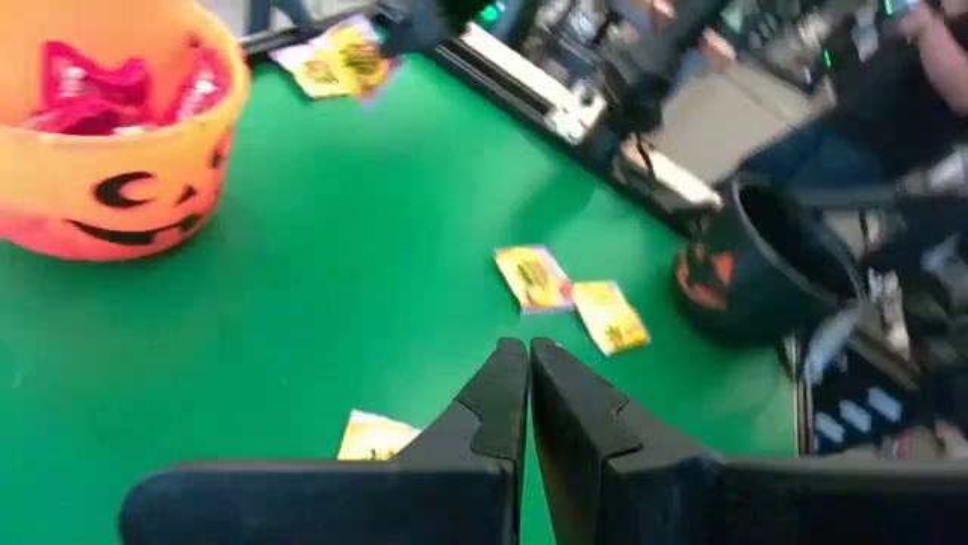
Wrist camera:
Input: which is tinier in reality, the yellow candy packet at x=536, y=279 or the black bucket at x=764, y=273?
Output: the yellow candy packet
Input: Work out the camera-relative left/right, up/down and forward/back move that takes the orange bucket at x=156, y=167 to the spot where the yellow candy packet at x=536, y=279 is. [cm]
Output: right 23.8cm, down 6.5cm, forward 22.5cm
Input: To land on the black bucket at x=764, y=273, should the orange bucket at x=156, y=167 move up or down on screen?
Output: down
Input: Which side of the yellow candy packet at x=536, y=279 is the black bucket at x=764, y=273 on in the image, left or right?
Output: right
Input: In comparison to the orange bucket at x=156, y=167, how is the black bucket at x=764, y=273 placed relative to the camera: closer or farther?
Output: farther
